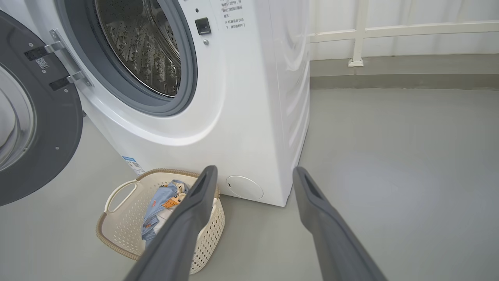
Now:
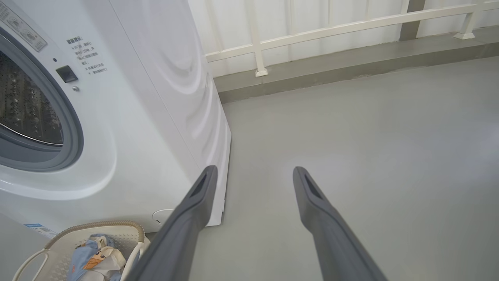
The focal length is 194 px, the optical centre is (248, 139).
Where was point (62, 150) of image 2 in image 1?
[173, 100]
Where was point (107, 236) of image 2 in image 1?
[184, 185]
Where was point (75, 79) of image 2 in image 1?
[209, 32]
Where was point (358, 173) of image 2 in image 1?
[461, 203]
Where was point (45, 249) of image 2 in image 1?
[136, 181]
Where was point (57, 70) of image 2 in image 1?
[196, 21]
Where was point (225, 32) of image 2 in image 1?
[325, 14]
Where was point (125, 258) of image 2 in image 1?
hidden
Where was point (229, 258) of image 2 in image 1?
[290, 243]
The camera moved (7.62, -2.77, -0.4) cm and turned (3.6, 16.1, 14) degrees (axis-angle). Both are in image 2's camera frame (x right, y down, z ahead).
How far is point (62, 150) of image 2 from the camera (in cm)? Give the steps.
In image 1: (173, 100)
Lens distortion: too large to triangulate
Estimated depth ≈ 35.2 cm
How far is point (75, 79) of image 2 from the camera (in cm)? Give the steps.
In image 1: (209, 32)
Lens distortion: too large to triangulate
Estimated depth ≈ 26.7 cm
